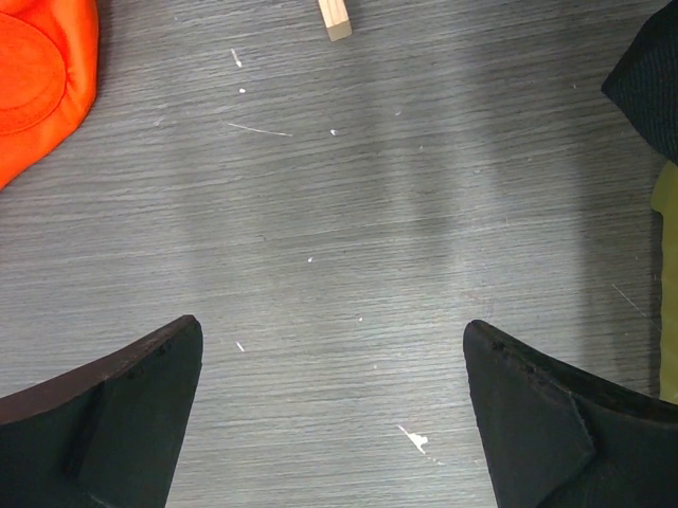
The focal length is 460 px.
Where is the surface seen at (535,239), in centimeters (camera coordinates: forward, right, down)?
(25.3, 10.9, -0.8)

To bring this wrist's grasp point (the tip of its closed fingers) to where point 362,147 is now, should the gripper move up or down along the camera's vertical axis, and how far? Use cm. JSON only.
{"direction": "up", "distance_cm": 7.8}

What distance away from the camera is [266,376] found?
0.281m

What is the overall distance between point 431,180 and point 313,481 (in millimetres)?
200

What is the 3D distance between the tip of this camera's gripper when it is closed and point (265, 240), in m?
0.128

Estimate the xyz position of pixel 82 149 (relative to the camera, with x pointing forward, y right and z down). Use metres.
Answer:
(0.271, -0.153, -0.062)

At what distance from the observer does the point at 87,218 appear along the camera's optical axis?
0.277 metres

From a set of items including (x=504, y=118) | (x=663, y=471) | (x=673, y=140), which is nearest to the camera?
(x=663, y=471)

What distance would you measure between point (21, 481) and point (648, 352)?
0.963 ft

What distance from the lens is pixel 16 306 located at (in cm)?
29.1

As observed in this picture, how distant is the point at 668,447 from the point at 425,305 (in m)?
0.207

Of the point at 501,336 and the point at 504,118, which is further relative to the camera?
the point at 504,118

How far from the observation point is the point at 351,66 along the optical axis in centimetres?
24.9

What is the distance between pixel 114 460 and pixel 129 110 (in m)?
0.228

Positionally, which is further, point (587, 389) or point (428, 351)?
point (428, 351)

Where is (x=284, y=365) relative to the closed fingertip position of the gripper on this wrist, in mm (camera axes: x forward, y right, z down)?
(130, -31, 49)

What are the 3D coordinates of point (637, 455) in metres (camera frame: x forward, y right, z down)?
(0.064, 0.042, 0.029)

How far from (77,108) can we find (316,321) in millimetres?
183

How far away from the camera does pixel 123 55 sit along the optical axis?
26.0 cm

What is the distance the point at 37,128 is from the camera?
0.862 feet

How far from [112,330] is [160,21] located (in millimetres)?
186

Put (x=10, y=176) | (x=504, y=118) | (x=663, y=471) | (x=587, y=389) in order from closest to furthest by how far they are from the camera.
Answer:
(x=663, y=471)
(x=587, y=389)
(x=504, y=118)
(x=10, y=176)

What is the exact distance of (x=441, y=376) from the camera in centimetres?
27.0

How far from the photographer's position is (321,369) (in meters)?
0.277

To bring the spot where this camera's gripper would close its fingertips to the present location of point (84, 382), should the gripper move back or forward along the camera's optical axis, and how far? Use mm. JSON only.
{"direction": "back", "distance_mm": 61}

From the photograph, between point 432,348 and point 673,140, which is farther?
point 432,348

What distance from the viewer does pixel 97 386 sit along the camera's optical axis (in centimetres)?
8.7
